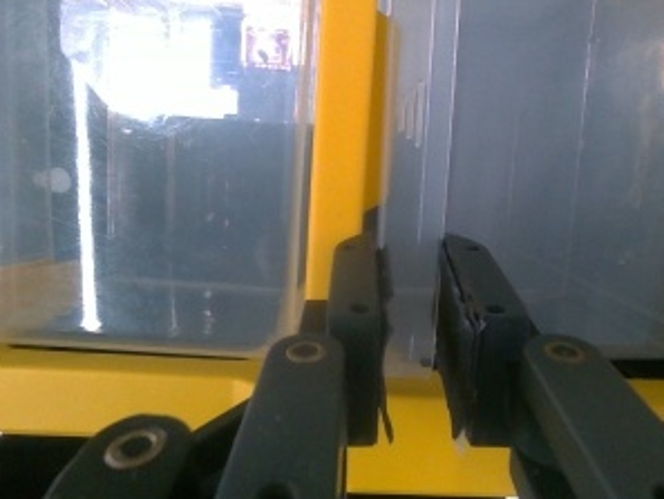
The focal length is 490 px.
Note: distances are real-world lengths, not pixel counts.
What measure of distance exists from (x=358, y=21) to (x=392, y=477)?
0.083 meters

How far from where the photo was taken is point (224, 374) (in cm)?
9.1

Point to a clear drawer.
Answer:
[544, 166]

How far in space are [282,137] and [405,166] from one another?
25mm

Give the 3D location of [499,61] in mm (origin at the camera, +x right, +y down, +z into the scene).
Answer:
(33, -37, 94)

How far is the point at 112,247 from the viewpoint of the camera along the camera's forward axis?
0.326ft

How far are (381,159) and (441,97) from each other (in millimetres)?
16

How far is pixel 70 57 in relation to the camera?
0.318 feet

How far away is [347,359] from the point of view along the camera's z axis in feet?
0.226

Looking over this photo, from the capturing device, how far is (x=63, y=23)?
0.316 ft

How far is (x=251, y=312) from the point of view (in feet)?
0.325

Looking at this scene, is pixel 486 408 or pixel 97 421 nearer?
pixel 486 408

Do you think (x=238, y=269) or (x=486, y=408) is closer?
(x=486, y=408)

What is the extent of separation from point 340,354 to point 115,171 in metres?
0.063

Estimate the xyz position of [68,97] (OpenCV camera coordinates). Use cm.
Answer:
(-5.2, -3.0, 9.7)

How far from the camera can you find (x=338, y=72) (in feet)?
0.281

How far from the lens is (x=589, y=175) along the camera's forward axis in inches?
3.87

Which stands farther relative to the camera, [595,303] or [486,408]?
[595,303]
